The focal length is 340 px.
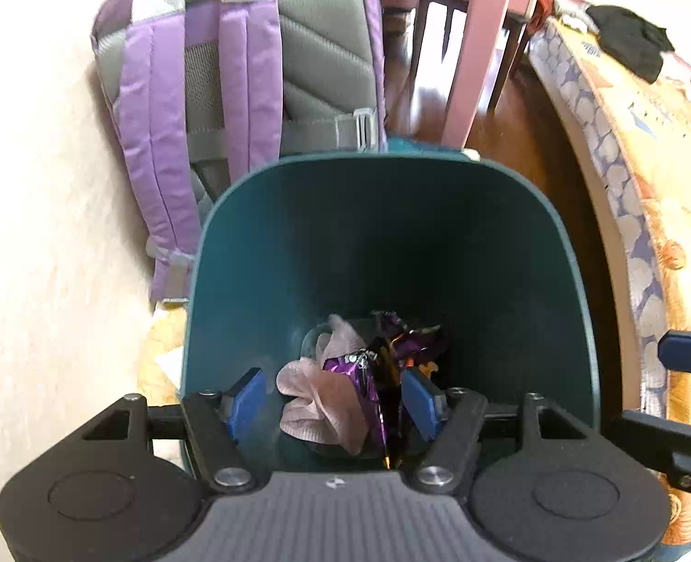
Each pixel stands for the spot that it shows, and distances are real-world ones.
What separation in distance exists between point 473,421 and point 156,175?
0.342 metres

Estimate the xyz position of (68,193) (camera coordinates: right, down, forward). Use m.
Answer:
(-0.307, -0.101, 0.284)

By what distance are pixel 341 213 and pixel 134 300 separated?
1.184ft

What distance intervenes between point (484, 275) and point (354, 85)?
21.1 centimetres

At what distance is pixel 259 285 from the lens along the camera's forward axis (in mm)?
267

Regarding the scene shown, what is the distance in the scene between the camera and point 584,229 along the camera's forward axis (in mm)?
973

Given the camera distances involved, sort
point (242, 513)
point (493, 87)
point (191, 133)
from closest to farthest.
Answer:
1. point (242, 513)
2. point (191, 133)
3. point (493, 87)

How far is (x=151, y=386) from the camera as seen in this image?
427 mm

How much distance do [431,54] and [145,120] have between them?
5.142 feet

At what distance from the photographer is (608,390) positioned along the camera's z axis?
759 millimetres

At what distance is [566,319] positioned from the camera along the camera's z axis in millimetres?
180

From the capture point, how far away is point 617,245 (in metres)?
0.683

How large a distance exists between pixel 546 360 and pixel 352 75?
288 mm

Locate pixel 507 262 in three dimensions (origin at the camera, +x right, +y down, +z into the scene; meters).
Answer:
(0.122, -0.015, 0.239)

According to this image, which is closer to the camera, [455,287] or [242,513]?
[242,513]

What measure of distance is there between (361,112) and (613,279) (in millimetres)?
799

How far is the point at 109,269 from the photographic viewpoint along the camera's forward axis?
376 millimetres

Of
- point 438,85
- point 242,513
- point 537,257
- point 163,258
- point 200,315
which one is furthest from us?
point 438,85

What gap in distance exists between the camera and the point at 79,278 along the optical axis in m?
0.320

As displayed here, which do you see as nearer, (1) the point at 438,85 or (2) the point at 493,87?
(2) the point at 493,87

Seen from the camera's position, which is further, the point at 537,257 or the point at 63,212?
the point at 63,212

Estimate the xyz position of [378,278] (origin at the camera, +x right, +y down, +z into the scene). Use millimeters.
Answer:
(33, -3, 338)

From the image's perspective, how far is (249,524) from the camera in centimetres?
4.3
